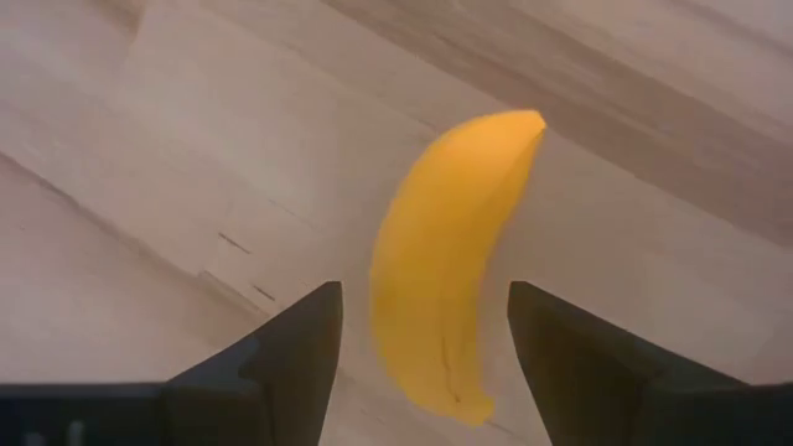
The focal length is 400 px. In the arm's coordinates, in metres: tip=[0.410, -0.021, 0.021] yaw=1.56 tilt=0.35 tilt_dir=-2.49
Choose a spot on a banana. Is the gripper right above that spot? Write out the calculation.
Banana: at (441, 265)
Going straight down, the gripper lands at: (435, 287)
Error right in the picture ≈ 0.002 m
Error up in the picture ≈ 0.006 m
Picture right, in the arm's axes = (cos(yaw), sin(yaw)) = (cos(1.56), sin(1.56)) = (0.011, 1.000)
Picture up, in the arm's axes = (-sin(yaw), cos(yaw)) = (-1.000, 0.011)
Move = error right × picture right + error up × picture up = 0.002 × (0.011, 1.000) + 0.006 × (-1.000, 0.011) = (-0.006, 0.002) m
Goal = tip + move = (0.410, -0.021) + (-0.006, 0.002) = (0.404, -0.019) m
Length of the move = √((-0.006)² + 0.002²) = 0.006 m
Lined up (within 0.02 m)? 0.006 < 0.02, so yes
